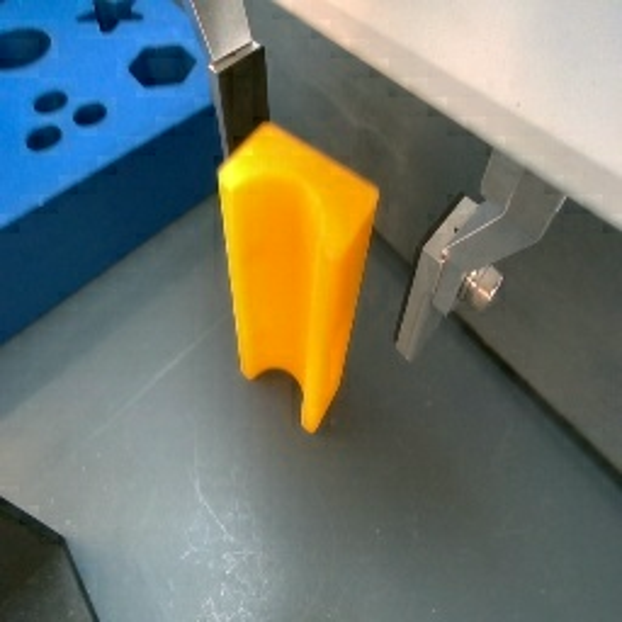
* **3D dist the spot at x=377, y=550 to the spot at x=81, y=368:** 17 centimeters
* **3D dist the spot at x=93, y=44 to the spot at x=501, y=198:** 27 centimeters
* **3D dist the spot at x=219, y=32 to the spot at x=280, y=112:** 17 centimeters
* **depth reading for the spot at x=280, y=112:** 29 centimeters
